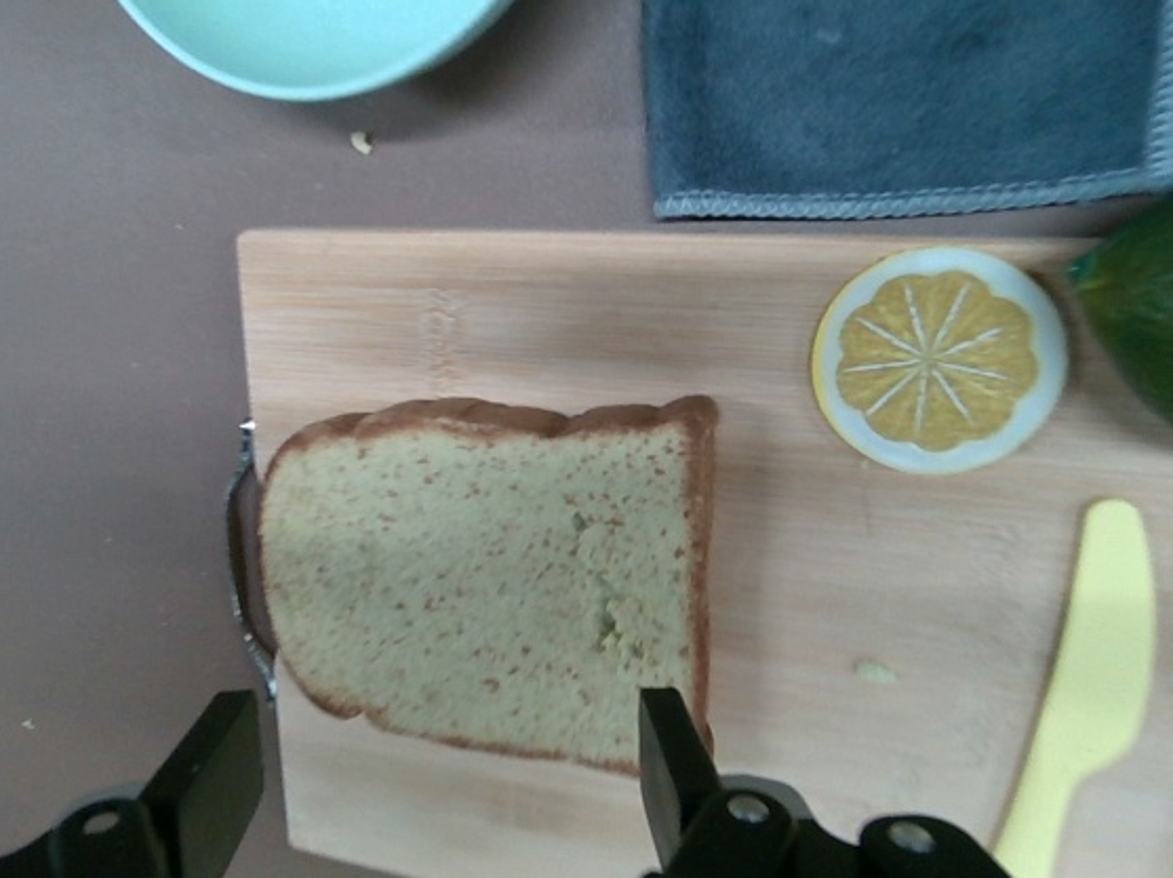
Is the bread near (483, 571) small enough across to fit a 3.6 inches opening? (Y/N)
N
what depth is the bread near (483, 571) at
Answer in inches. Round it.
roughly 10 inches
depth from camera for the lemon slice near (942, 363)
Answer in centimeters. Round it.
roughly 20 centimeters
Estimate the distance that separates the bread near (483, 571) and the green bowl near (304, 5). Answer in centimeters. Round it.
roughly 17 centimeters
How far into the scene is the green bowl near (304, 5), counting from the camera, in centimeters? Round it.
roughly 23 centimeters
